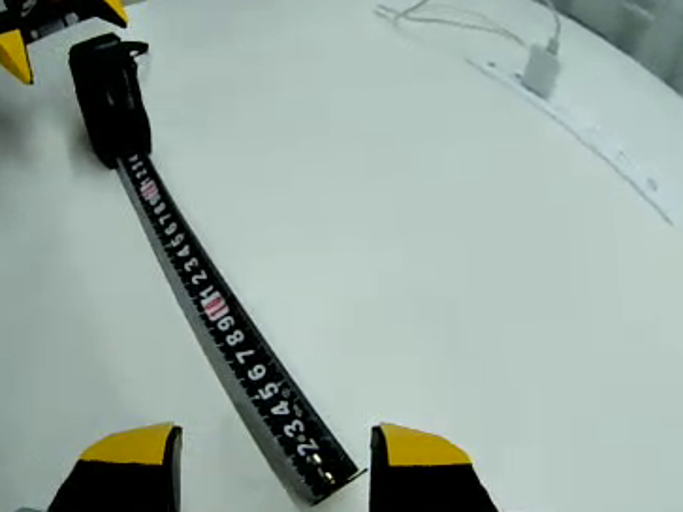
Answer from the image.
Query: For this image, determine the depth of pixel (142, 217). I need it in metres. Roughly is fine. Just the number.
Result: 0.22
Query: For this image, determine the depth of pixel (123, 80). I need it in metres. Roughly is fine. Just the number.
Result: 0.21
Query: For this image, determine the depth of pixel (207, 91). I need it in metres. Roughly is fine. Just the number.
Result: 0.31
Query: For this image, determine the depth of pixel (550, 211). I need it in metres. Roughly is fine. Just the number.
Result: 0.27
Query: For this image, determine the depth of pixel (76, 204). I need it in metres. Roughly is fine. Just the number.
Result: 0.22
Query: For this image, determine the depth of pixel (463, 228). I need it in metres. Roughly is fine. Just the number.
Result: 0.25
